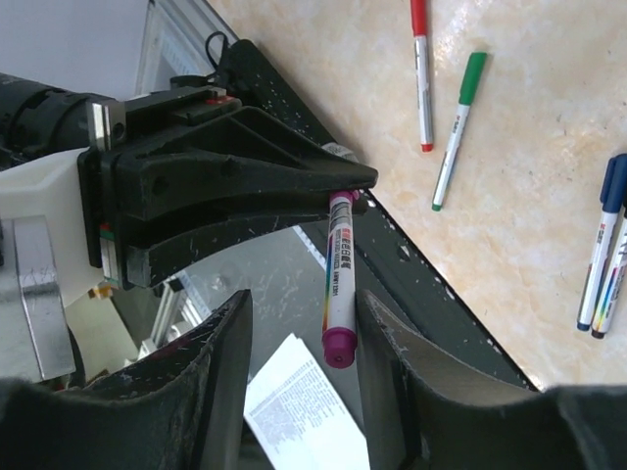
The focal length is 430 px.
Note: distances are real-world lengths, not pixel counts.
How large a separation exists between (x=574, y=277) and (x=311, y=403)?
44.6 cm

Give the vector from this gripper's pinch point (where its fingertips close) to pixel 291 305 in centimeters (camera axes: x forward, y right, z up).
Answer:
(47.4, -2.9, -8.3)

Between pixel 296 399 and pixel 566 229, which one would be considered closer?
pixel 566 229

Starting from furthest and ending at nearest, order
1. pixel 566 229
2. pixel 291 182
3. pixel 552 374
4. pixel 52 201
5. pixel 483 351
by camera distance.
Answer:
pixel 483 351 > pixel 552 374 > pixel 566 229 > pixel 291 182 > pixel 52 201

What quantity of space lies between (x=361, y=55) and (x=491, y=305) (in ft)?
0.897

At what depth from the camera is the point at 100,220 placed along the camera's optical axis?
0.543ft

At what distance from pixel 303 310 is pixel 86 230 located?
0.459 meters

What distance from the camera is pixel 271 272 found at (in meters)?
0.635

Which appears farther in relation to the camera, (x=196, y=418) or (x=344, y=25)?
(x=344, y=25)

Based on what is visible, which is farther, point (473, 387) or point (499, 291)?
point (499, 291)

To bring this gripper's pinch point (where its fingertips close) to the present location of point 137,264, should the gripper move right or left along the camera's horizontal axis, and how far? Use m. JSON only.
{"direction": "left", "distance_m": 0.066}

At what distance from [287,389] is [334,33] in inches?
20.91

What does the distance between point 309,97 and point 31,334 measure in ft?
1.354

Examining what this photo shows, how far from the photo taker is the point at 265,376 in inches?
28.92

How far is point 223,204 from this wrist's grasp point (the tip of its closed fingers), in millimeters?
71

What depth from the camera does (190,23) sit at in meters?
0.610

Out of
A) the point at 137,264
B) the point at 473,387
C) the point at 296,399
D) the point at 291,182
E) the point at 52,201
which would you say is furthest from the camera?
the point at 296,399

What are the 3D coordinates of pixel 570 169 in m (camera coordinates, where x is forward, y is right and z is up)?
(0.318, 0.195, 0.049)

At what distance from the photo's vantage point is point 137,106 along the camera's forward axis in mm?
171

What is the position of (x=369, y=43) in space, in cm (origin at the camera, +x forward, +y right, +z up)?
(41.1, 5.5, 18.6)

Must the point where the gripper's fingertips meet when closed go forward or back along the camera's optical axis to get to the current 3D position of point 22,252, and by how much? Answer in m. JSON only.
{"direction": "back", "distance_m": 0.031}

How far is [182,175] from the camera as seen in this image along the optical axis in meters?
0.161

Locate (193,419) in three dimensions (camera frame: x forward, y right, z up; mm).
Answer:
(66, -19, -29)

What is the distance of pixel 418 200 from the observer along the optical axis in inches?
16.59

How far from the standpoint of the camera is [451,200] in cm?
39.7

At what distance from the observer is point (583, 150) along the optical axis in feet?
1.010

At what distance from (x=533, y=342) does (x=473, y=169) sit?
0.164 m
